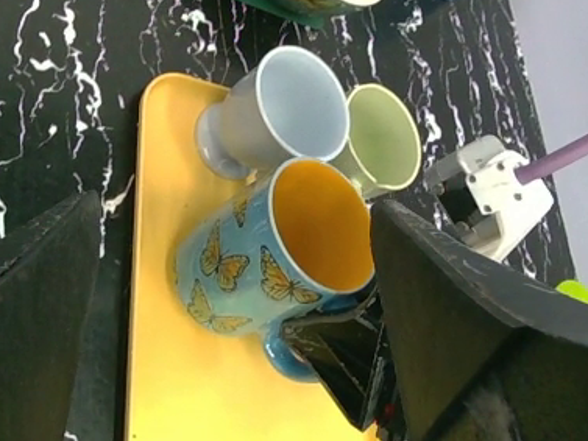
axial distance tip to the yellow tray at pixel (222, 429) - 0.032 meters
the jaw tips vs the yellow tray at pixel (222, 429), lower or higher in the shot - higher
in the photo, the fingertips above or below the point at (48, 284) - above
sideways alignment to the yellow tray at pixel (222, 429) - 0.015 meters to the left
